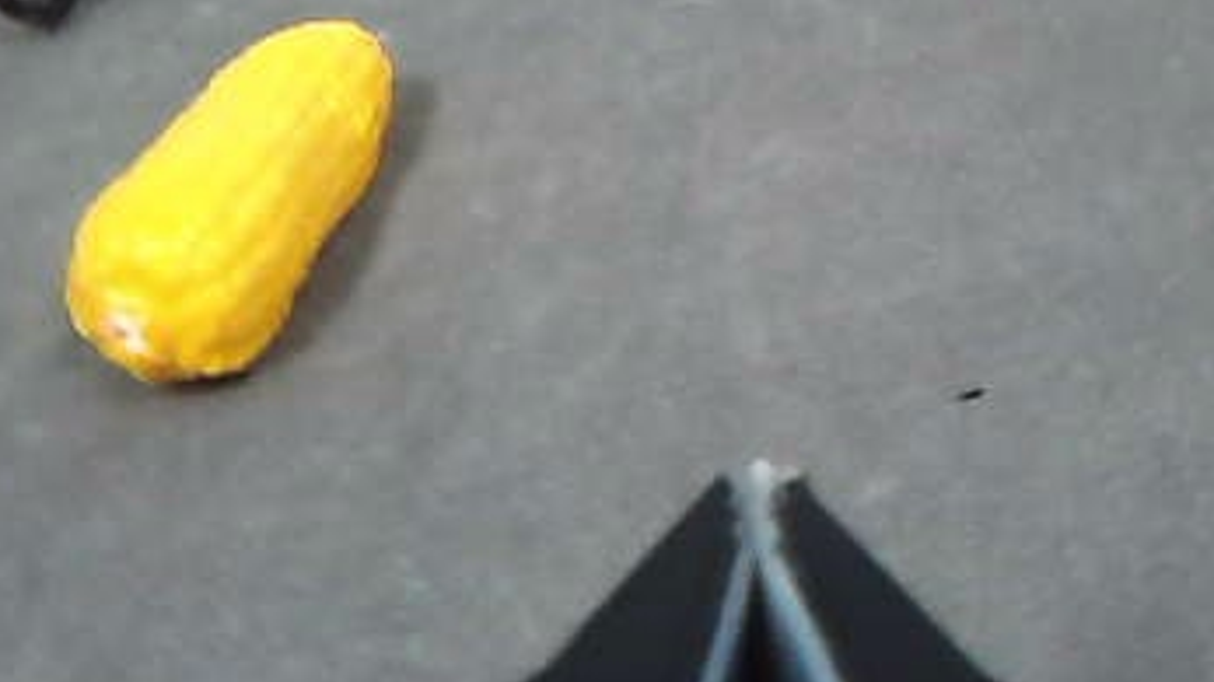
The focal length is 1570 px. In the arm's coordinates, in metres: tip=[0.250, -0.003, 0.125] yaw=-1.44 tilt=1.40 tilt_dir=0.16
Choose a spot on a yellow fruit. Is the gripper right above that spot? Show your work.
Yellow fruit: pixel (232, 201)
Going straight down, the gripper lands: below the image
Gap right in the image ≈ -0.135 m
Gap up in the image ≈ 0.204 m
Image right, in the arm's axes = (cos(yaw), sin(yaw)) = (cos(-1.44), sin(-1.44)) = (0.130, -0.991)
Image up, in the arm's axes = (-sin(yaw), cos(yaw)) = (0.991, 0.130)
Move = gap right × image right + gap up × image up = -0.135 × (0.130, -0.991) + 0.204 × (0.991, 0.130) = (0.185, 0.160) m
Goal = tip + move = (0.250, -0.003) + (0.185, 0.160) = (0.435, 0.157) m
Distance to move = √(0.185² + 0.160²) = 0.245 m
Lined up (within 0.02 m)? 0.245 ≥ 0.02, so no
